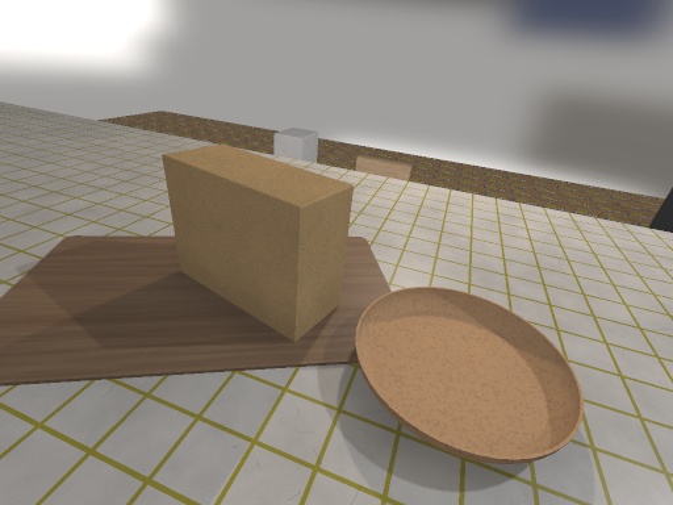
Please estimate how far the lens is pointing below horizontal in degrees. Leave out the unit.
30
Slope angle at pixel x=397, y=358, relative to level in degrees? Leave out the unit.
0
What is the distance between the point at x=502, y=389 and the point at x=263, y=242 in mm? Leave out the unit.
208
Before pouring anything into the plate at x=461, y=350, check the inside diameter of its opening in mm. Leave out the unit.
158
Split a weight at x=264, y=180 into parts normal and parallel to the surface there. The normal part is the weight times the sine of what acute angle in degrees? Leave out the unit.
90
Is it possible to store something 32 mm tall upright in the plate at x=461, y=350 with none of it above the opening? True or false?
false
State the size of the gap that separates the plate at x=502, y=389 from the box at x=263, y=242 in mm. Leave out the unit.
34
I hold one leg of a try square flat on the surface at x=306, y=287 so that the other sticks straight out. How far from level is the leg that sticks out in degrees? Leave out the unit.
0
